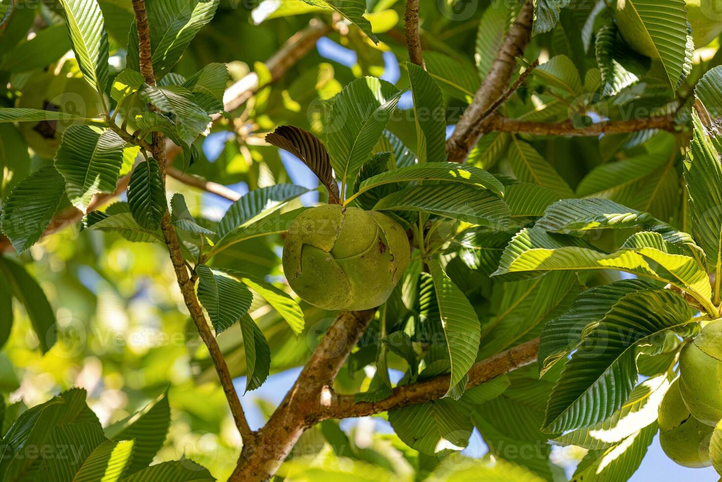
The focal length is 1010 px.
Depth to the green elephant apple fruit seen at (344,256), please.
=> approximately 77.2 centimetres
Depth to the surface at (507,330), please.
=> approximately 98.9 centimetres
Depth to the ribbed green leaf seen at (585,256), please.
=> approximately 68.8 centimetres
